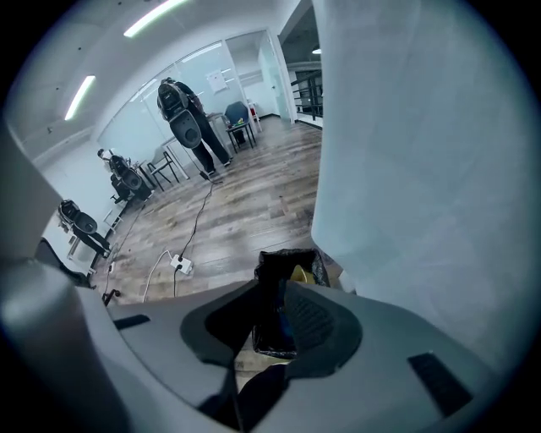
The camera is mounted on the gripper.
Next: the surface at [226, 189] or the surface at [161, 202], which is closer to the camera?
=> the surface at [226, 189]
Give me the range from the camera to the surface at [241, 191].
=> 1.17 metres
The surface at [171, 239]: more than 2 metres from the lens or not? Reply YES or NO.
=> NO
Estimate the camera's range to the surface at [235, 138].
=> 2.27 metres
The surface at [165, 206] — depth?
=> 1.55 metres
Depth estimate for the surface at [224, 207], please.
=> 1.09 metres
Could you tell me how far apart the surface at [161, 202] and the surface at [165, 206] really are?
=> 0.35 metres
